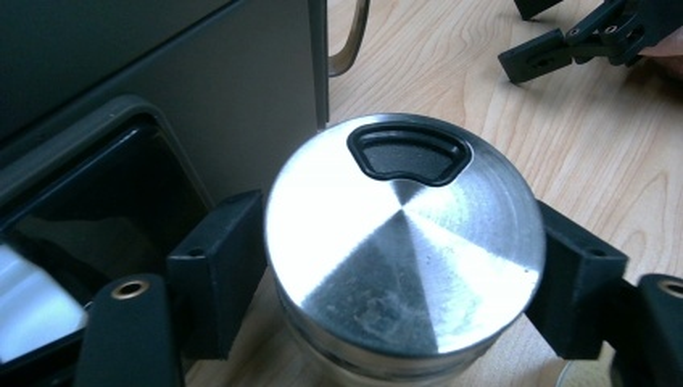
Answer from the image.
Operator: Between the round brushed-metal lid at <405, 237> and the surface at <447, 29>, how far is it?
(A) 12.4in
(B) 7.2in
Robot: (A) 12.4in
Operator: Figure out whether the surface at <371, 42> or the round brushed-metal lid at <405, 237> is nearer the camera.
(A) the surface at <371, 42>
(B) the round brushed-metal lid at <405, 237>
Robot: (B) the round brushed-metal lid at <405, 237>
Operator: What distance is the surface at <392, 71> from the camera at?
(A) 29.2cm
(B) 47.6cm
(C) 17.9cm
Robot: (A) 29.2cm
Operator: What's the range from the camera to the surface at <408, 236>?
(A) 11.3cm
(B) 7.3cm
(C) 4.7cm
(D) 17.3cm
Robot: (B) 7.3cm
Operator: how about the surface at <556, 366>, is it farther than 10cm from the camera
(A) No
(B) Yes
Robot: (B) Yes
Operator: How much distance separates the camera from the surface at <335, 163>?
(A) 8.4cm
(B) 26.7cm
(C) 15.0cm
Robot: (A) 8.4cm
